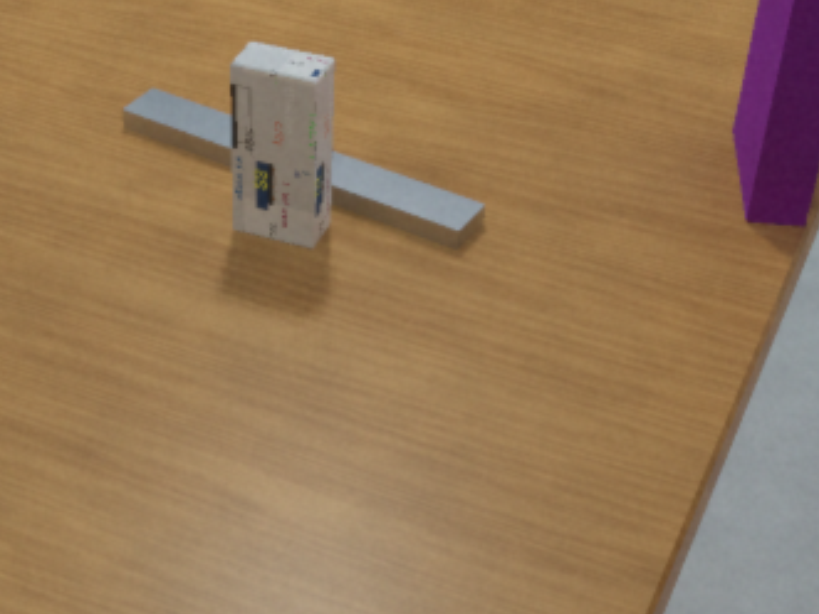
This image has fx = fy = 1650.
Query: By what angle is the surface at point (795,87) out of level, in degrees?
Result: 90°
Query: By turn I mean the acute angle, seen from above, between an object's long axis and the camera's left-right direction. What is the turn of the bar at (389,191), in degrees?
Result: 30°
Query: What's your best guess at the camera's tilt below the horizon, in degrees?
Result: 37°
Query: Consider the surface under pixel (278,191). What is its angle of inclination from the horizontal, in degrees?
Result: 90°
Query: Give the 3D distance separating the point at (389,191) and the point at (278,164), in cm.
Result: 6 cm
